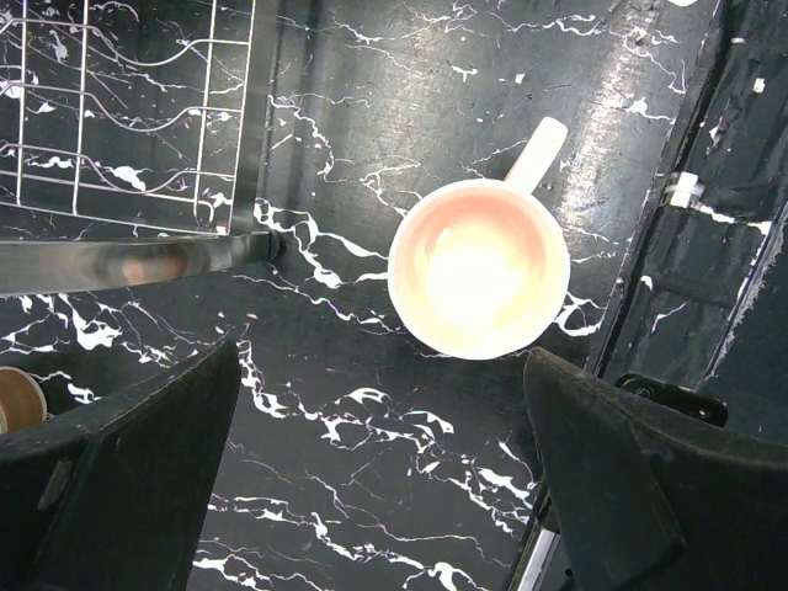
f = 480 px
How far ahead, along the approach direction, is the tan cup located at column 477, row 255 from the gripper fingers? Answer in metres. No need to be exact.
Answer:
Approximately 0.15 metres.
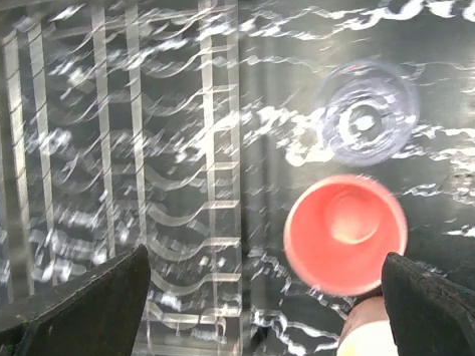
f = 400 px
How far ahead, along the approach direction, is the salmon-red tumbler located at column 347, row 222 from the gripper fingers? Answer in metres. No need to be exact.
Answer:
Approximately 0.18 metres.
